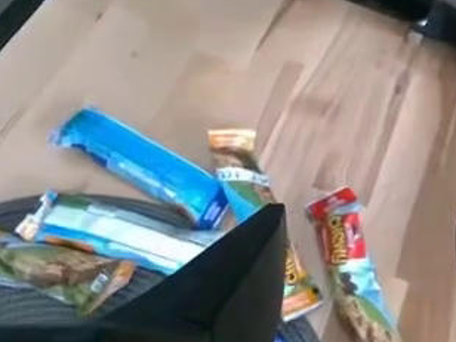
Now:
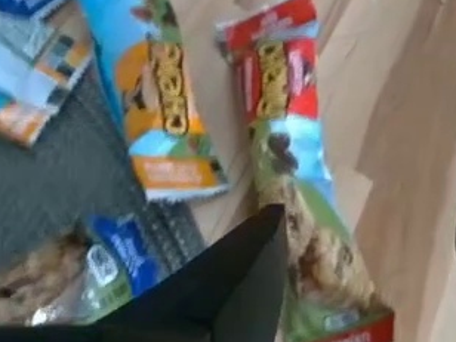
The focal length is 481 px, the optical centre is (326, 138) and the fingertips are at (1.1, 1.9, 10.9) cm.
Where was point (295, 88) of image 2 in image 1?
[350, 244]
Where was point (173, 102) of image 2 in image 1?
[288, 267]
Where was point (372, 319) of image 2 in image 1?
out of view
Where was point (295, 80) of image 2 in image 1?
[349, 240]
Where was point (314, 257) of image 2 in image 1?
[371, 339]
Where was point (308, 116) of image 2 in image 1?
[360, 256]
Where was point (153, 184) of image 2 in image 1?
[286, 312]
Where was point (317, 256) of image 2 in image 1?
[372, 338]
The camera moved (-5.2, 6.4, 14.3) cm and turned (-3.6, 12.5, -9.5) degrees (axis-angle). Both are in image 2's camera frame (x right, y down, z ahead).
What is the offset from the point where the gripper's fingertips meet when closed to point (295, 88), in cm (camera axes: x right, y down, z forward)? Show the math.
In image 1: (350, 244)
Lens distortion: small
With the camera's turn undone = (350, 244) rotated by (3.6, -12.5, 9.5) degrees = (229, 208)
Shift in y = 208 - 88 = 120 px
Pixels from centre = 208 - 138 = 70 px
Depth = (focal length * move down - pixels from centre * move ahead) / shift = (481 * 6.4 - 70 * 14.3) / 120 = (3078.4 - 1001) / 120 = 2077.4 / 120 = 17.3 cm
Right of the camera = (x - centre x) * depth / focal length = (295 - 326) * 17.3 / 481 = -1.1 cm
Down from the camera = (y - centre y) * depth / focal length = (88 - 138) * 17.3 / 481 = -1.8 cm
From the fingertips = (right, down, depth) - fingertips = (-1.1, -1.8, 17.3) - (1.1, 1.9, 10.9) = (-2.2, -3.7, 6.4) cm
Between the fingers? no
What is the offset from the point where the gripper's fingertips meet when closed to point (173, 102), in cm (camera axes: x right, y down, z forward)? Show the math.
In image 1: (288, 267)
Lens distortion: small
With the camera's turn undone = (288, 267) rotated by (3.6, -12.5, 9.5) degrees = (161, 223)
Shift in y = 223 - 102 = 121 px
Pixels from centre = 223 - 138 = 85 px
Depth = (focal length * move down - pixels from centre * move ahead) / shift = (481 * 6.4 - 85 * 14.3) / 121 = (3078.4 - 1215.5) / 121 = 1862.9 / 121 = 15.4 cm
Right of the camera = (x - centre x) * depth / focal length = (173 - 326) * 15.4 / 481 = -4.9 cm
Down from the camera = (y - centre y) * depth / focal length = (102 - 138) * 15.4 / 481 = -1.2 cm
From the fingertips = (right, down, depth) - fingertips = (-4.9, -1.2, 15.4) - (1.1, 1.9, 10.9) = (-6.0, -3.1, 4.5) cm
Between the fingers? no
